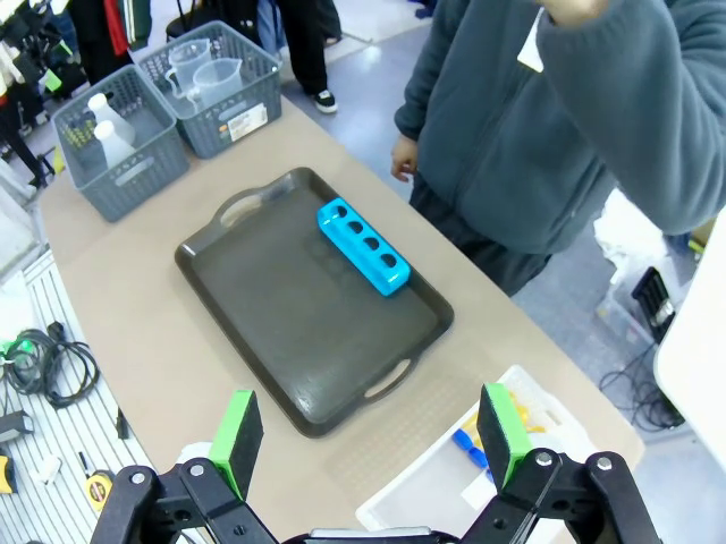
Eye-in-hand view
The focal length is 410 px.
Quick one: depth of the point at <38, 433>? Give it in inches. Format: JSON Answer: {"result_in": 25.1}
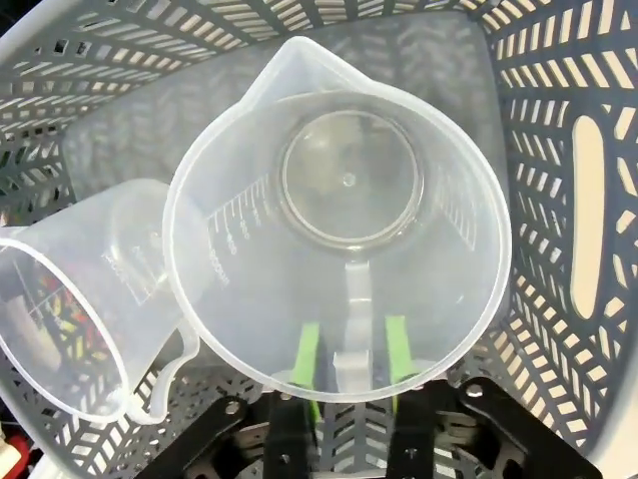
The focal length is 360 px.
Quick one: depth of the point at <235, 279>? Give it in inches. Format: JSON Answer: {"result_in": 5.0}
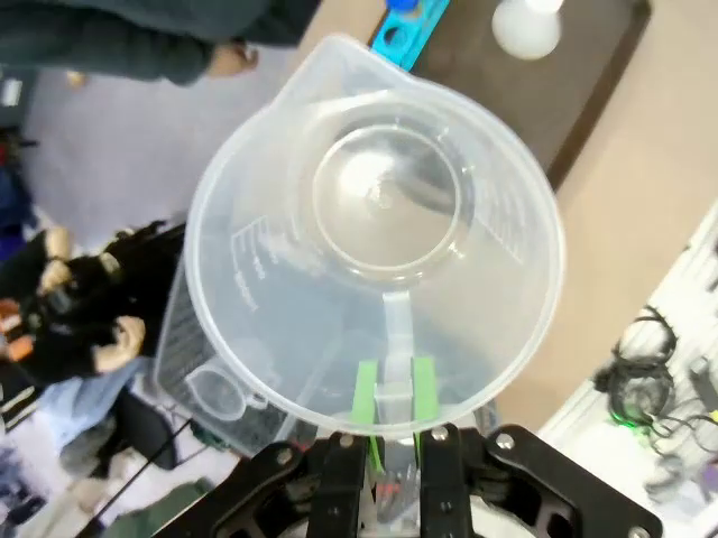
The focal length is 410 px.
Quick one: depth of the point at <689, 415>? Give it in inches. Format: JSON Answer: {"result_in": 24.2}
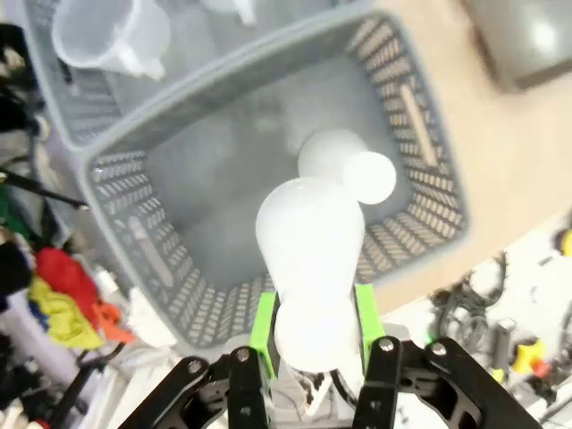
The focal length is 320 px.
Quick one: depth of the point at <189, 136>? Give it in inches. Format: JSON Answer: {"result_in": 14.1}
